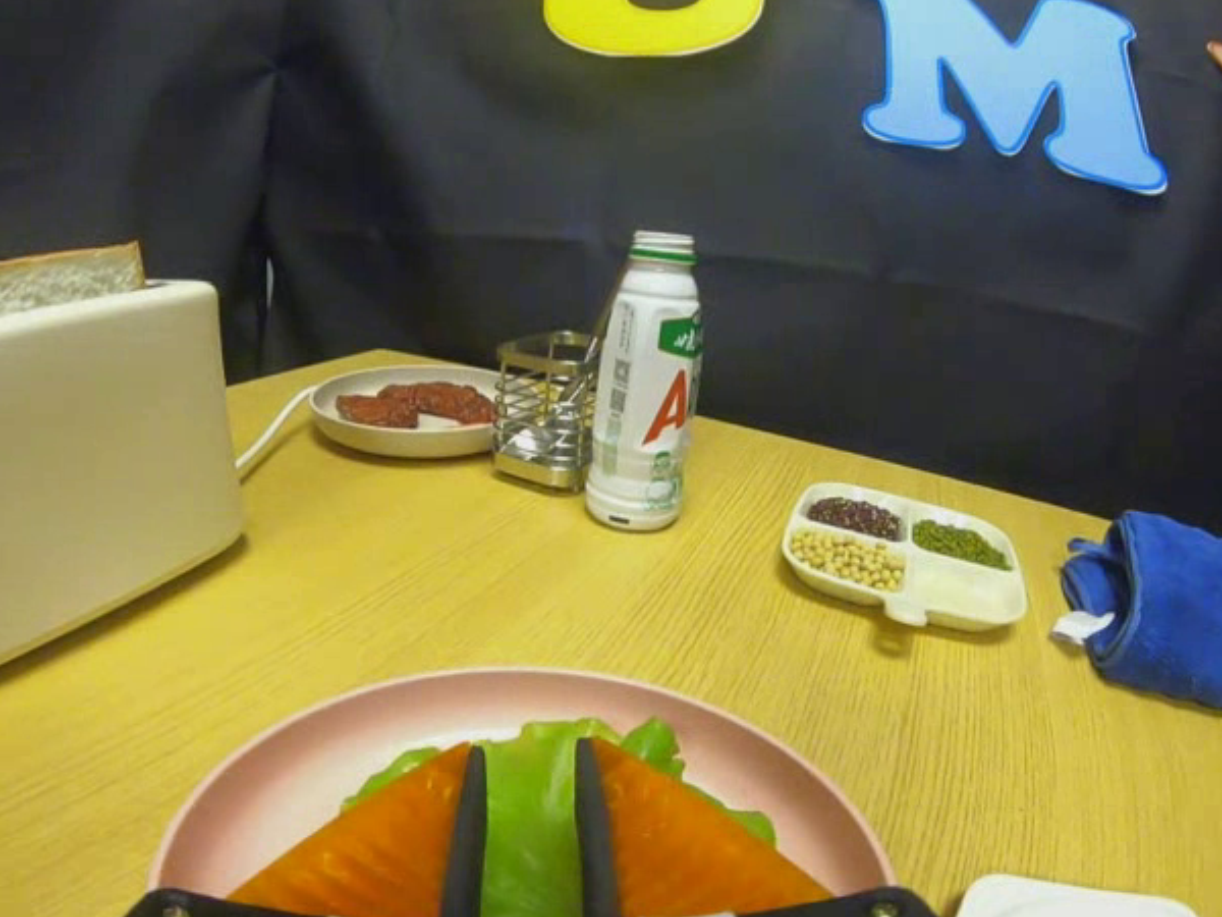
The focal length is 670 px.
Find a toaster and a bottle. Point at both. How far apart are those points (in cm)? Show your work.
Toaster: at (7, 445), depth ≈ 21.0 cm
Bottle: at (650, 333), depth ≈ 37.0 cm
Difference in the image plane ≈ 29.5 cm
Depth difference = 37.0 - 21.0 = 16.0 cm
Straight-line distance = sqrt(difference in the image plane^2 + depth difference^2) = sqrt(29.5^2 + 16.0^2) = 33.6 cm
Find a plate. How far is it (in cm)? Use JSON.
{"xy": [269, 795], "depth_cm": 18.0}
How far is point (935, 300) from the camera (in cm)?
57.2
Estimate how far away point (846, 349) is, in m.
0.638
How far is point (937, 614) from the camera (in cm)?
30.9
